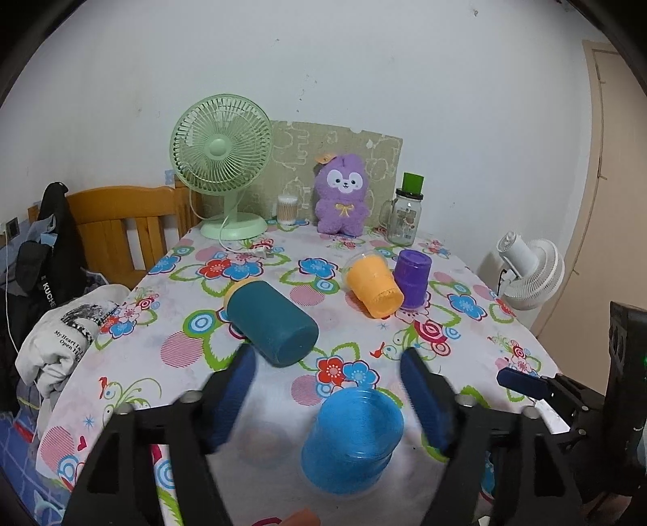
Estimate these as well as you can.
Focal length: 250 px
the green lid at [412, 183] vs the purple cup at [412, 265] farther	The green lid.
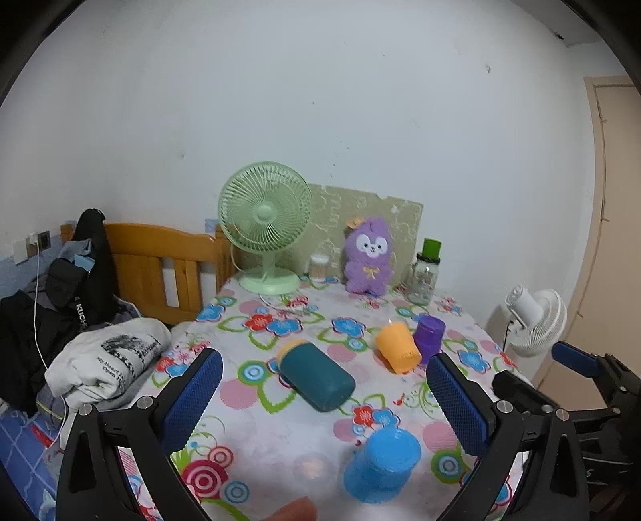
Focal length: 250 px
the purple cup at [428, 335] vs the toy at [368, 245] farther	The toy.
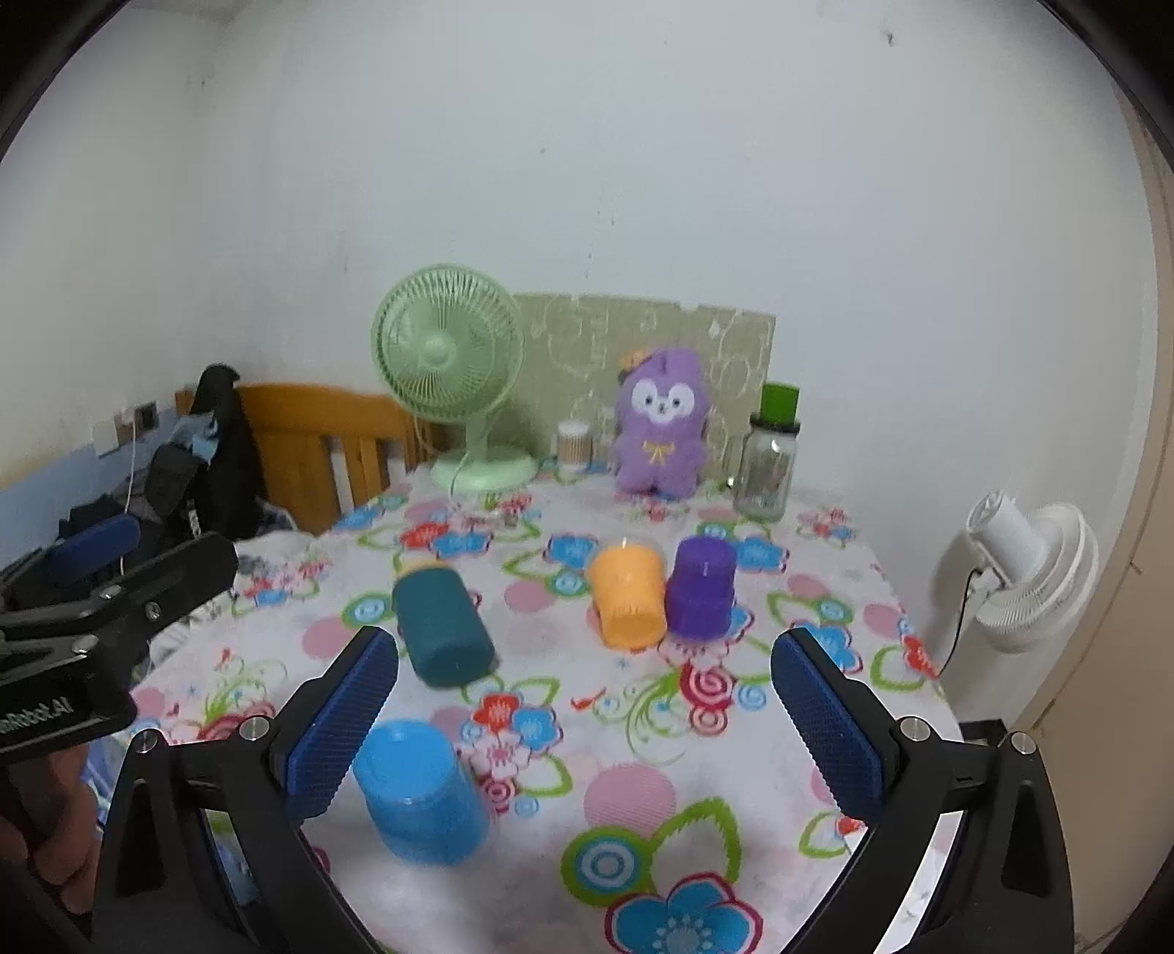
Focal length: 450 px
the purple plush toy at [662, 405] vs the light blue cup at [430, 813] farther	The purple plush toy.
